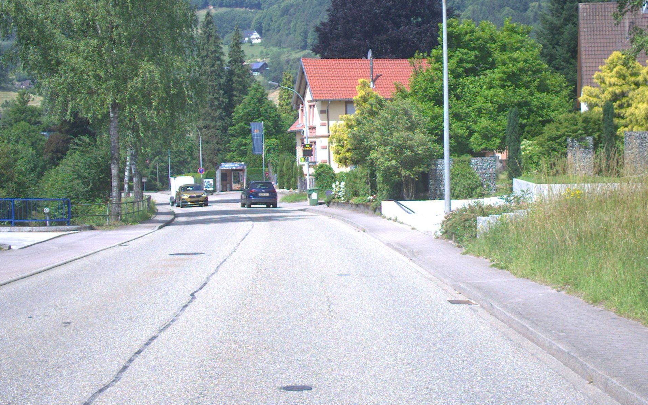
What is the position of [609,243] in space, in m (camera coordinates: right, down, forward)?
(3.67, 0.52, 15.06)

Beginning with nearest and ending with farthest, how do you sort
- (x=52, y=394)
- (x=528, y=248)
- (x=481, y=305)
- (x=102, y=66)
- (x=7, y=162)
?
(x=52, y=394)
(x=481, y=305)
(x=528, y=248)
(x=102, y=66)
(x=7, y=162)

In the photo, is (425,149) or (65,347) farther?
(425,149)

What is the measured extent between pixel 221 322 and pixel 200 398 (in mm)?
4455

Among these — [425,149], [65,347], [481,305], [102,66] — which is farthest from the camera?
[425,149]

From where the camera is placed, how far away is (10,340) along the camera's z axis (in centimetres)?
1192

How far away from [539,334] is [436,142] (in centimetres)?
3564

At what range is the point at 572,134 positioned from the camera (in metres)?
46.1

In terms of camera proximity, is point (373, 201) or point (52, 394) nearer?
point (52, 394)

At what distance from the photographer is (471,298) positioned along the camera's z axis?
15.6 m

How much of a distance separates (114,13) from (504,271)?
2598 centimetres

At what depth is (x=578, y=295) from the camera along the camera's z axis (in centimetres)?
1406

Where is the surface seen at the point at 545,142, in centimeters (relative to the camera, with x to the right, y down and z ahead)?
(888, -240, 4689)

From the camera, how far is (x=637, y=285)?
42.3 feet

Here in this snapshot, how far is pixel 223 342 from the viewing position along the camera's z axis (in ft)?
36.9

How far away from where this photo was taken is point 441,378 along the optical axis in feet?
30.0

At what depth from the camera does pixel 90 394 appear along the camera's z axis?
8512mm

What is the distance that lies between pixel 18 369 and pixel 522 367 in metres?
4.23

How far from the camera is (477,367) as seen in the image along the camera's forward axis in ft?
32.0

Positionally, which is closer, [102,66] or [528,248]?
[528,248]

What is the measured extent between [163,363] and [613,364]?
3728 millimetres

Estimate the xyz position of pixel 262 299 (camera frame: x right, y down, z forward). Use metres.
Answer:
(-0.81, 1.27, 15.47)

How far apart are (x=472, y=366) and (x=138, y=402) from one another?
9.77 ft
